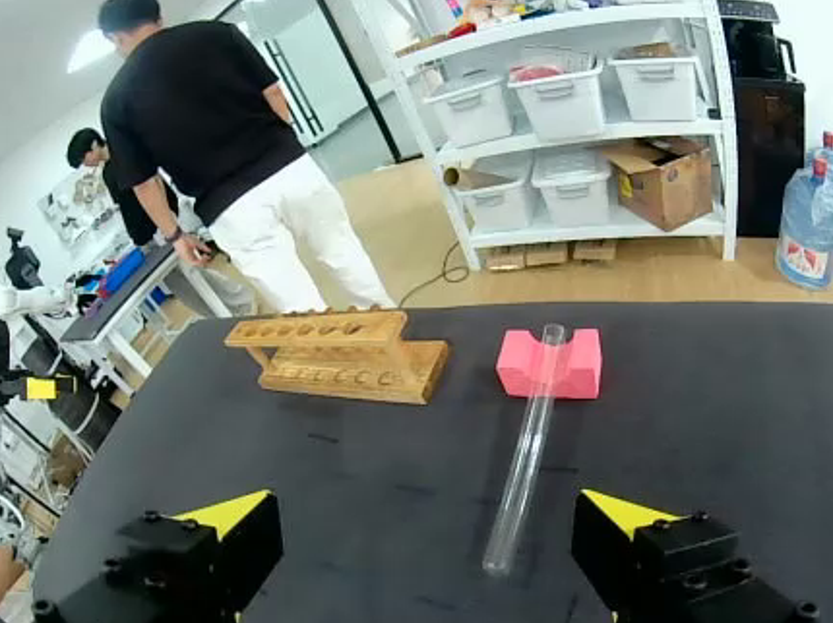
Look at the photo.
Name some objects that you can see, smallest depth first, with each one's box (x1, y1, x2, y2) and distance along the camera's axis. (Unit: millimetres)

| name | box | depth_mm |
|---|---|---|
| pink foam block | [496, 329, 602, 399] | 298 |
| wooden test tube rack | [225, 310, 449, 404] | 419 |
| white plastic storage bin | [610, 56, 699, 122] | 946 |
| white plastic storage bin | [508, 62, 604, 141] | 1075 |
| white metal shelf | [436, 91, 725, 166] | 1097 |
| cardboard box | [602, 137, 713, 232] | 1168 |
| white plastic storage bin | [424, 72, 513, 147] | 1261 |
| white plastic storage bin | [533, 149, 610, 226] | 1358 |
| white metal shelf | [469, 199, 725, 248] | 1413 |
| white plastic storage bin | [455, 155, 535, 230] | 1557 |
| cardboard box | [571, 240, 616, 261] | 1584 |
| cardboard box | [525, 242, 570, 267] | 1668 |

